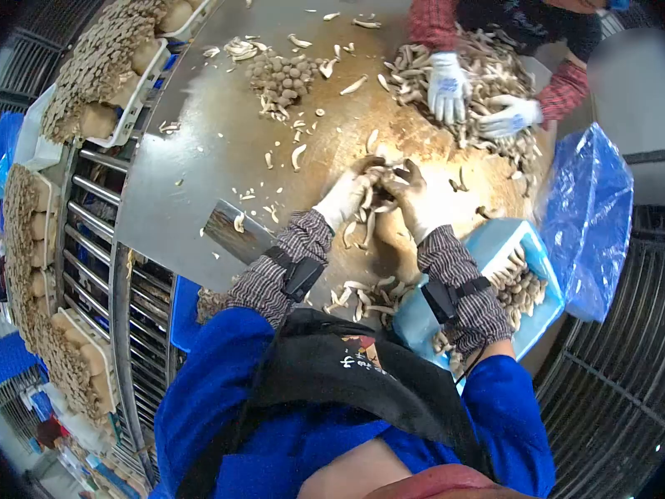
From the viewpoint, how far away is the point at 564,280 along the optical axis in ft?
1.564

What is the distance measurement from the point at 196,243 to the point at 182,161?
238 mm

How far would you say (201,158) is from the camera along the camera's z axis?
0.592 metres

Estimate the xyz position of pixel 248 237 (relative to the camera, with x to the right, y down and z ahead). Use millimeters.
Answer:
(-210, -30, 610)

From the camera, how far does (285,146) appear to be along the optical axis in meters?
0.589

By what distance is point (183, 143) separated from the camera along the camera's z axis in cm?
58.9

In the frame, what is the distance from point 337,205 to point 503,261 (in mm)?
411

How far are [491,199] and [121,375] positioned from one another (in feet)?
5.222

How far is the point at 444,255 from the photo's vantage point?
15.54 inches

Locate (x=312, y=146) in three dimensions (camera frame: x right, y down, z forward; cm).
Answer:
(-4.9, -25.4, 59.1)

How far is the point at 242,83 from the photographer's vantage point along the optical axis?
1.862 ft

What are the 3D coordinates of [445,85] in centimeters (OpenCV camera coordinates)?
(26.2, -38.0, 45.6)

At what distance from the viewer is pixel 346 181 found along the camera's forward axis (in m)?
0.453

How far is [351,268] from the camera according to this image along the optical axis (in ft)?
2.044

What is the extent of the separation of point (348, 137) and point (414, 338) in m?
0.497

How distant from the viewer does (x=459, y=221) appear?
1.995 ft
